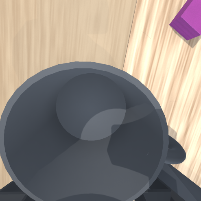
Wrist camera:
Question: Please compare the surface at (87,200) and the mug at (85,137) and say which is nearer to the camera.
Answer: I'd say the surface at (87,200).

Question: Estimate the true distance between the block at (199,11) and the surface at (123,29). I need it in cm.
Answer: roughly 7.1 centimetres

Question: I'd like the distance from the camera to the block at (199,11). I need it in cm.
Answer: Its depth is about 10.8 centimetres.

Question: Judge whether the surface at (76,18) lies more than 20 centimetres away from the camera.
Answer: No.

